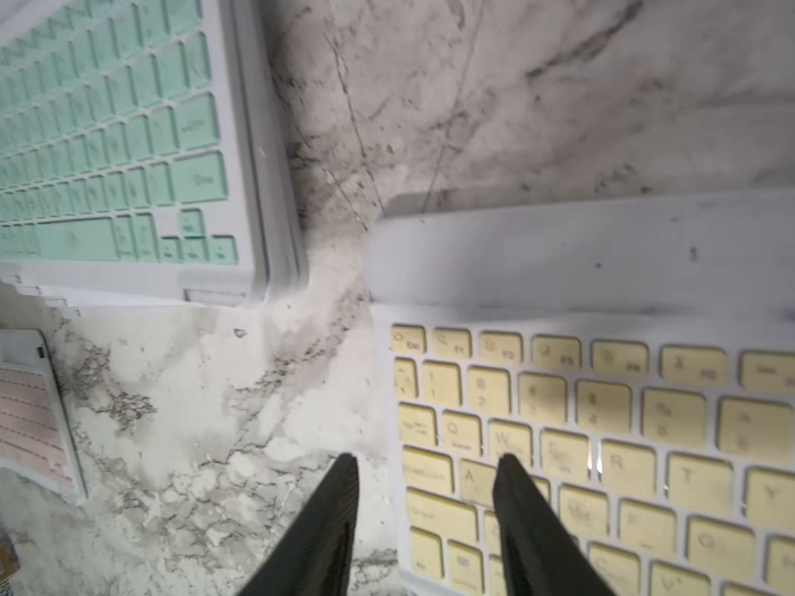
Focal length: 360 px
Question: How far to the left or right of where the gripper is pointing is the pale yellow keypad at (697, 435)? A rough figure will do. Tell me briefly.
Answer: Close to 74 millimeters right.

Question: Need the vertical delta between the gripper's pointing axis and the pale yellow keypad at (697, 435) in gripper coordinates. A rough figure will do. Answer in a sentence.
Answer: You need 7 millimeters up.

